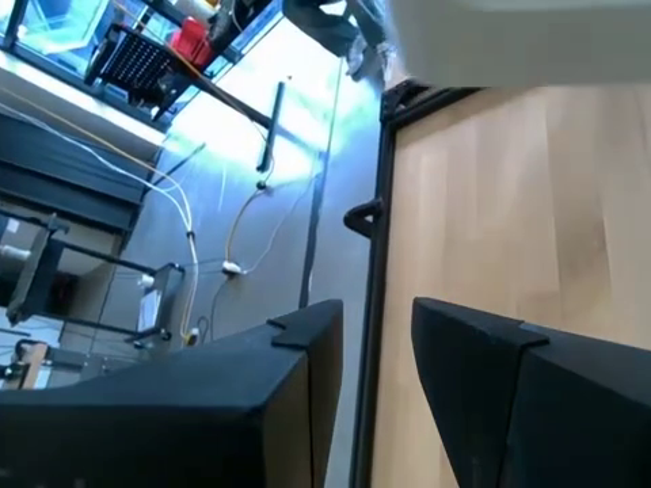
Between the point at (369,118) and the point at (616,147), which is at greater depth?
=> The point at (369,118)
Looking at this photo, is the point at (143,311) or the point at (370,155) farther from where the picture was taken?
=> The point at (143,311)
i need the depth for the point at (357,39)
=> Approximately 2.1 meters
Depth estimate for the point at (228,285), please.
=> Approximately 2.3 meters
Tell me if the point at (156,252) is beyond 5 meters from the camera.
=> Nope
